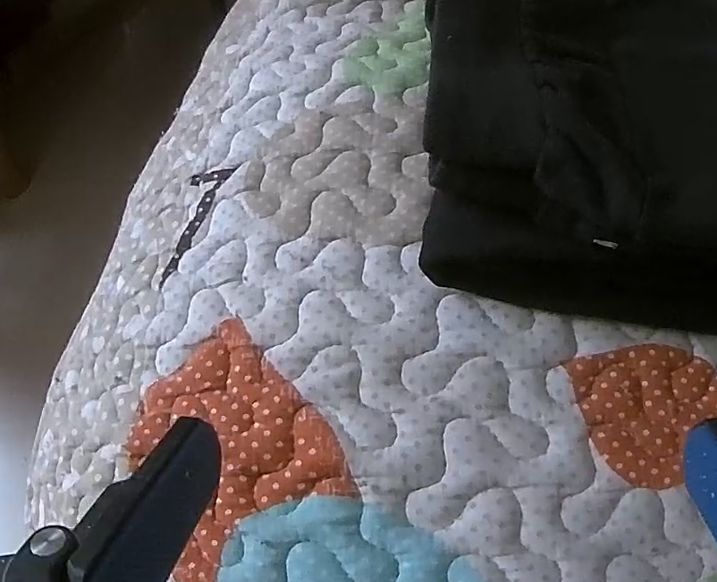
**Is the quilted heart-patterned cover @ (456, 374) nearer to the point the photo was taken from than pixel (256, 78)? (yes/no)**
Yes.

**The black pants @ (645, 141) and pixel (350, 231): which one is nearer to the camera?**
The black pants @ (645, 141).

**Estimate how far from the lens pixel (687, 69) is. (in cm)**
16.9 cm.

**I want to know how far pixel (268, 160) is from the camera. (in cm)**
23.9 cm.

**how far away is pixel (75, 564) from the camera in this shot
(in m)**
0.068 m.

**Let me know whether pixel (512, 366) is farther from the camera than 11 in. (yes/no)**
No.

